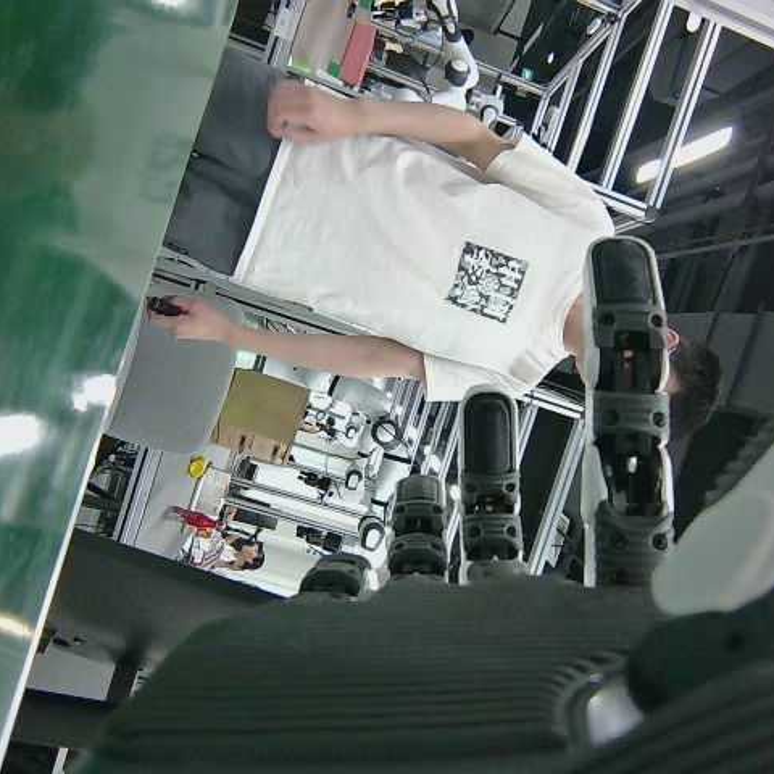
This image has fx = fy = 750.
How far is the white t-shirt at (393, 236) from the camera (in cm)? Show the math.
True size ≈ 53.9 cm
Edges: (267, 190), (572, 302)
Apparent size = √((572 − 267)² + (302 − 190)²) = 325 px
Depth = focal length × true size / apparent size = 750 × 53.9 / 325 = 124.4 cm
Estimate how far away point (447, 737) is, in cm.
7.7
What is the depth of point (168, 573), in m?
0.450
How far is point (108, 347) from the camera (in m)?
0.209
